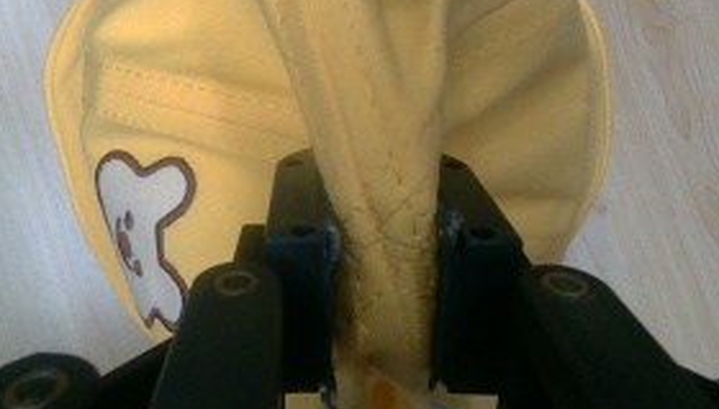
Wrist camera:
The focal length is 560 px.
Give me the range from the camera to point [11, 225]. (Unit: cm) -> 25.2 centimeters
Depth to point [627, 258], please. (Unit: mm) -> 311 millimeters
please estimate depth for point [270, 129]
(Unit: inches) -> 4.6 inches
